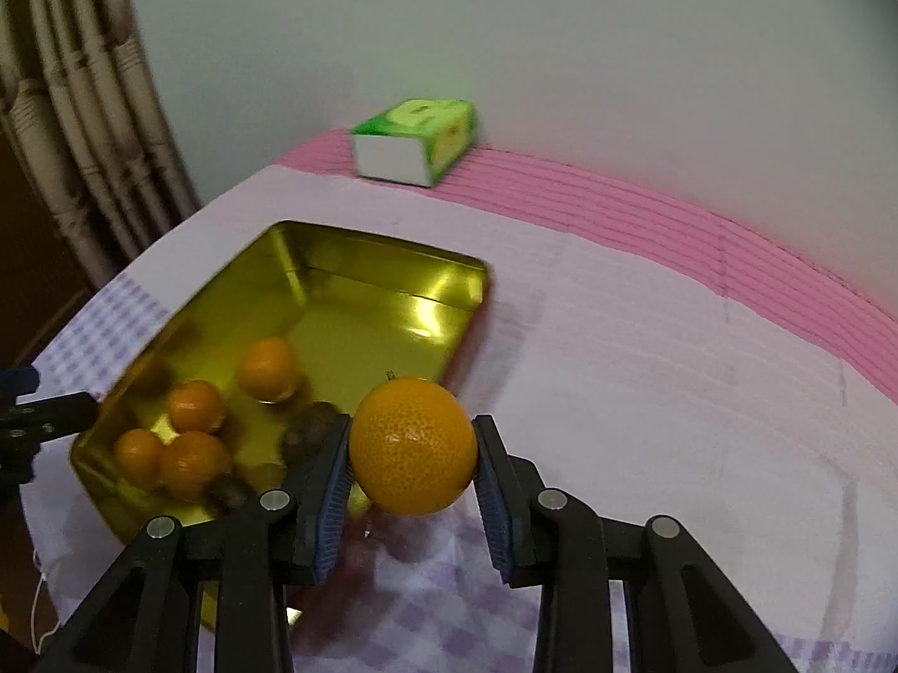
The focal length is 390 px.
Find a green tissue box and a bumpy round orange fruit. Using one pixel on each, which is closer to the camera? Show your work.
Green tissue box: pixel (415, 140), depth ≈ 35.3 cm
Bumpy round orange fruit: pixel (412, 435), depth ≈ 9.4 cm
Comparison: 9.4 < 35.3
Closer: bumpy round orange fruit
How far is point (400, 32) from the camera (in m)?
0.387
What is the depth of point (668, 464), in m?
0.172
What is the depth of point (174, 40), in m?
0.580
